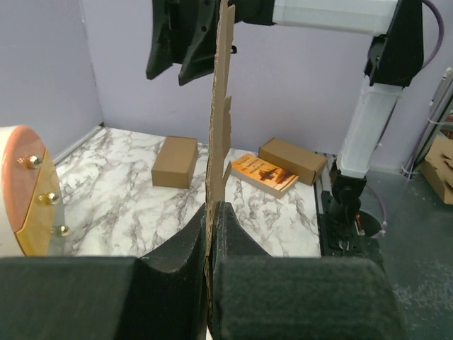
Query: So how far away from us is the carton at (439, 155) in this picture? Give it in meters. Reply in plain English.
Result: From the viewpoint of this photo, the carton at (439, 155) is 0.955 m away.
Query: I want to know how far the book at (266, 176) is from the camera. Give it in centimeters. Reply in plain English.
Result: From where the picture was taken, the book at (266, 176) is about 76.6 cm away.
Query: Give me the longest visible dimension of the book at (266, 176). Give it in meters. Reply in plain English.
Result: At its longest, the book at (266, 176) measures roughly 0.179 m.
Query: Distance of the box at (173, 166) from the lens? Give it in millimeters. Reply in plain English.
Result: From the lens, the box at (173, 166) is about 712 mm away.
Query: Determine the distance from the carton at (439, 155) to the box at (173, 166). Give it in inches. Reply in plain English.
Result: The distance separating the carton at (439, 155) and the box at (173, 166) is roughly 35.8 in.
